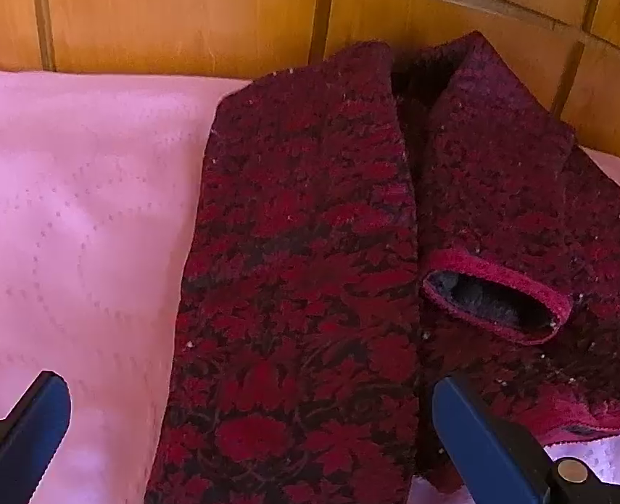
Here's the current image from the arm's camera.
1. Distance of the point at (502, 468) relative to the point at (19, 214) (centimeters)?
30.6
2. depth of the point at (109, 24)
Answer in centimeters.
49.7
3. Do you think the point at (466, 462) or the point at (19, 214) is closer to the camera?
point at (466, 462)
4. Of the point at (227, 447) and the point at (149, 240), which is a longer way from the camera?
point at (149, 240)
5. From the camera's point of view, which is nearer: the point at (518, 29) or the point at (502, 468)?
point at (502, 468)
